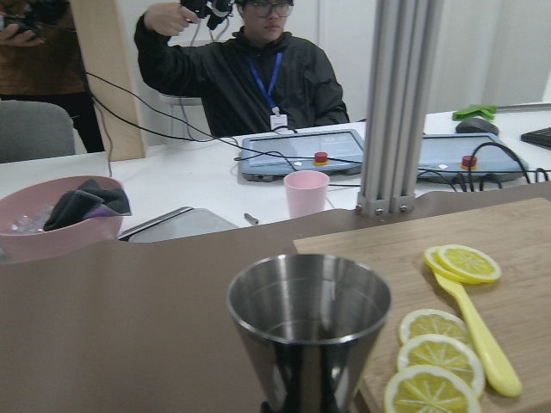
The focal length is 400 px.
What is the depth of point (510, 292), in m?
0.353
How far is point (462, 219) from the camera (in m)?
0.464
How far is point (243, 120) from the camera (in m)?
1.354
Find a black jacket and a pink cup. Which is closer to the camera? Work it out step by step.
Black jacket: at (250, 77), depth ≈ 135.1 cm
Pink cup: at (306, 191), depth ≈ 64.3 cm
Compare the depths: 64.3 < 135.1
Answer: pink cup
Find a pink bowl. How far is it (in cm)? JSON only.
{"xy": [73, 242], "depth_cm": 55.1}
